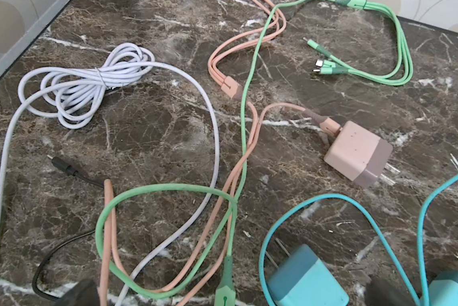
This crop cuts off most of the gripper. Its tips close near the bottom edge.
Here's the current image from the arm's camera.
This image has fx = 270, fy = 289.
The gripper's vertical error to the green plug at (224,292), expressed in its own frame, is 9.1 cm down.
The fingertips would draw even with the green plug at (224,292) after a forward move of 6.9 cm.
